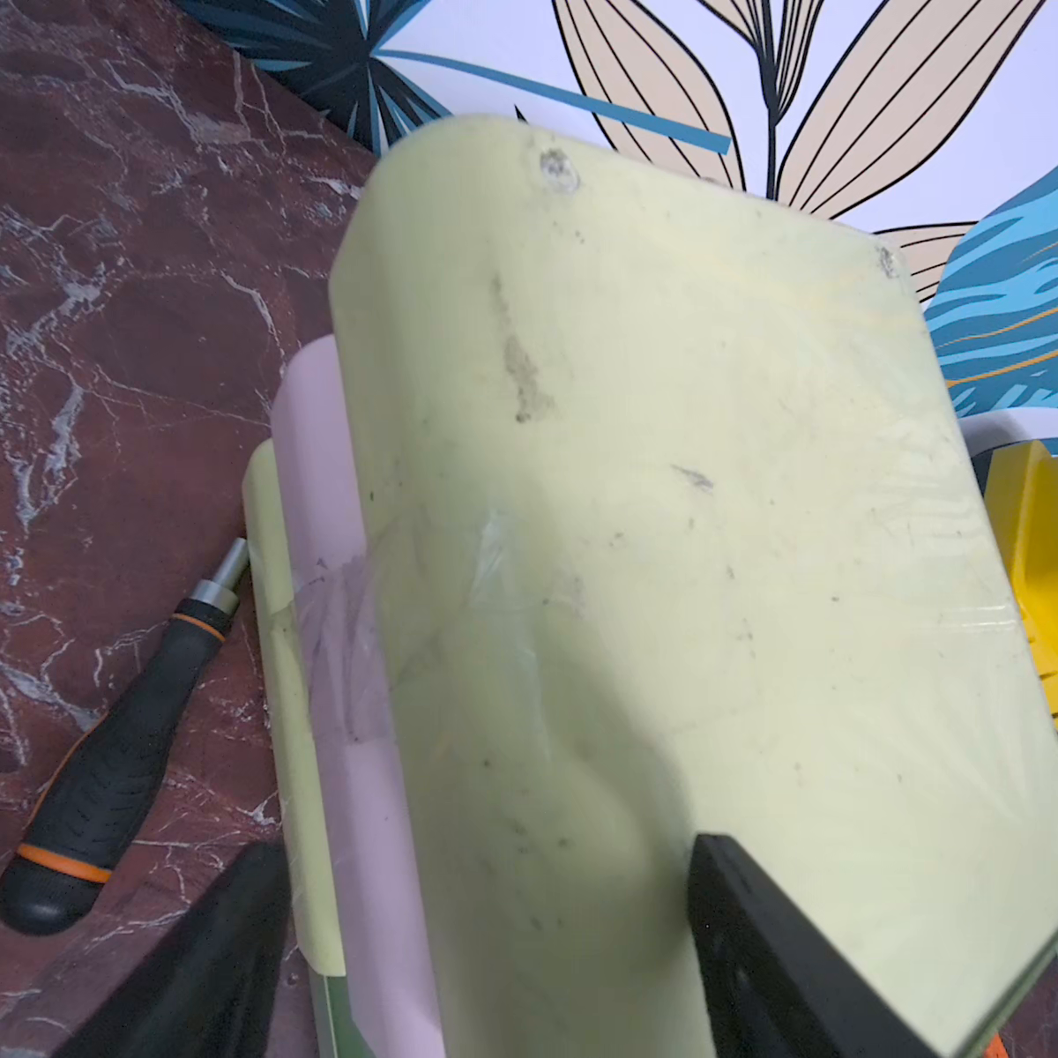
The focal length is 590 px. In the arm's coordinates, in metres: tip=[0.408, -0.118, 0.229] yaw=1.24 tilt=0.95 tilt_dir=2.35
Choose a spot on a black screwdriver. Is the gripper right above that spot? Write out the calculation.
Black screwdriver: pixel (124, 753)
Spot straight below the gripper: (485, 862)
Offset right in the picture: about -0.048 m
Offset up in the picture: about 0.015 m
Picture right, in the arm's axes = (cos(yaw), sin(yaw)) = (cos(1.24), sin(1.24)) = (0.325, 0.946)
Picture up, in the arm's axes = (-sin(yaw), cos(yaw)) = (-0.946, 0.325)
Move = offset right * picture right + offset up * picture up = -0.048 * (0.325, 0.946) + 0.015 * (-0.946, 0.325) = (-0.030, -0.041) m
New position = tip + move = (0.408, -0.118) + (-0.030, -0.041) = (0.378, -0.159) m
Length of the move = sqrt((-0.030)^2 + (-0.041)^2) = 0.051 m
Lined up (within 0.02 m)? 0.051 >= 0.02, so no
